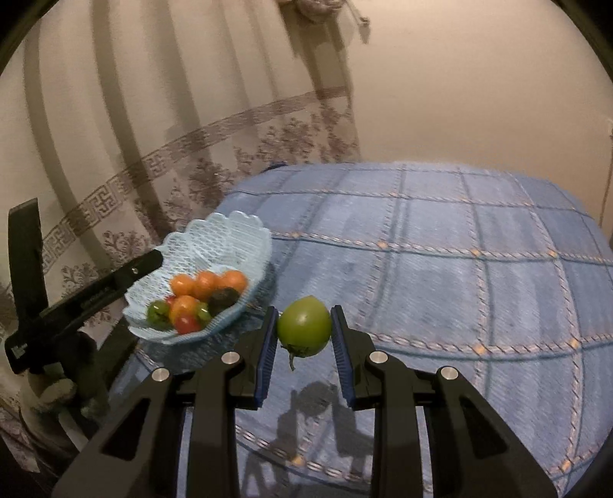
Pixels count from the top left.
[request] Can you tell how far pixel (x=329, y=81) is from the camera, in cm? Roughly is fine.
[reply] 88 cm or so.
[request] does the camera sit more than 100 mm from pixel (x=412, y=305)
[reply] Yes.
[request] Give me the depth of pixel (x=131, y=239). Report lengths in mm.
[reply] Roughly 328 mm.
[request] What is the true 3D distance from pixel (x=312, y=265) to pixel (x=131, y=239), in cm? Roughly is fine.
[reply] Close to 31 cm.
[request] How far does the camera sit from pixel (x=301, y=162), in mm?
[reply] Approximately 779 mm.
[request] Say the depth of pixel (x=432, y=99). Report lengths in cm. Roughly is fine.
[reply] It's roughly 76 cm from the lens.
